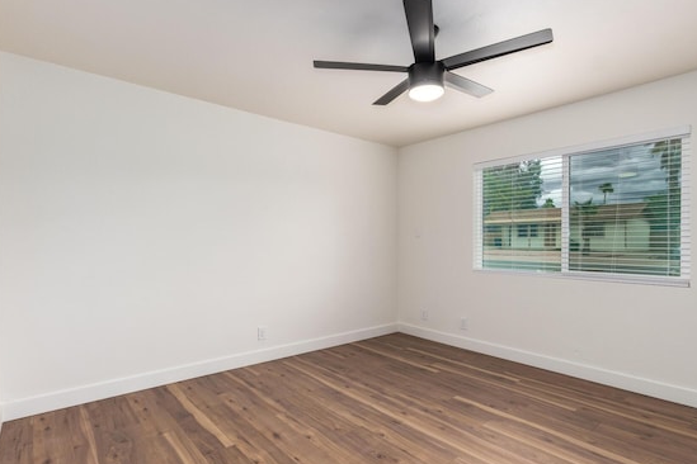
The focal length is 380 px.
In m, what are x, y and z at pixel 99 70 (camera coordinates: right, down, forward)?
(-1.90, -1.24, 3.00)

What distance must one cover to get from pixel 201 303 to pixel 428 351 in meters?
2.50

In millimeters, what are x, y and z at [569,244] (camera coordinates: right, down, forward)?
(2150, 119, 3615)

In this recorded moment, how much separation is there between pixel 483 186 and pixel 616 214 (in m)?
1.38

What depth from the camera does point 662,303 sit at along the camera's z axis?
9.80ft

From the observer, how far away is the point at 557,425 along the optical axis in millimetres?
2537

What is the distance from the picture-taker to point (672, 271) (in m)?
2.99

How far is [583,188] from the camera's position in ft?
11.6

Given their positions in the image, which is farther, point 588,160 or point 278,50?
point 588,160

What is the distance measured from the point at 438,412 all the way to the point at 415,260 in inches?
97.7

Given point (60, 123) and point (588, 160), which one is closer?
point (60, 123)

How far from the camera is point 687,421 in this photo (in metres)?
2.57

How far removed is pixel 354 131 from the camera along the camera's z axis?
4533mm

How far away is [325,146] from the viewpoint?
4557 millimetres

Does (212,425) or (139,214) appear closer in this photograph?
(212,425)

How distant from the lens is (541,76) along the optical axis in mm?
2952

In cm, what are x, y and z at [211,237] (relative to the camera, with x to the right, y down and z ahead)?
(-130, 6, 365)

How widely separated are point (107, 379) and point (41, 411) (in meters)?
0.43

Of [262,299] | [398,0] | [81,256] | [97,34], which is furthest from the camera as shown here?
[262,299]

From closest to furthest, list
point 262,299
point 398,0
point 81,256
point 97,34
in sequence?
point 398,0 → point 97,34 → point 81,256 → point 262,299

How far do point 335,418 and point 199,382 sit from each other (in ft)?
4.66

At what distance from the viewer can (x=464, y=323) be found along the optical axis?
14.4 feet

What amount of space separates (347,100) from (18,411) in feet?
11.5
